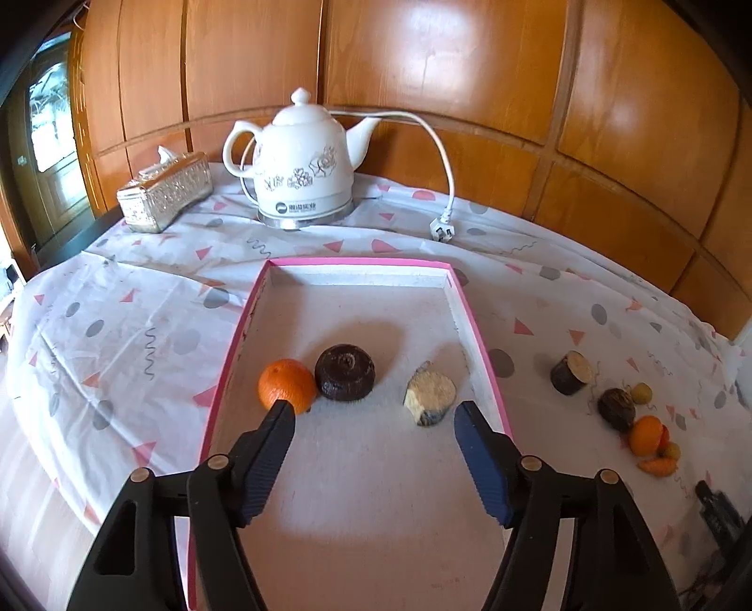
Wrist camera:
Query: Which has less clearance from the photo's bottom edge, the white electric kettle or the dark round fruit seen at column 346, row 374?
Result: The dark round fruit.
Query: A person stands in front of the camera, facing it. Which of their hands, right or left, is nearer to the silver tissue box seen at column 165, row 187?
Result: Right.
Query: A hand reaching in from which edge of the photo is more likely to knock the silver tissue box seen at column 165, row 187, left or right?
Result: Left.
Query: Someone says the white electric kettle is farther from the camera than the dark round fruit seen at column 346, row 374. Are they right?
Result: Yes.
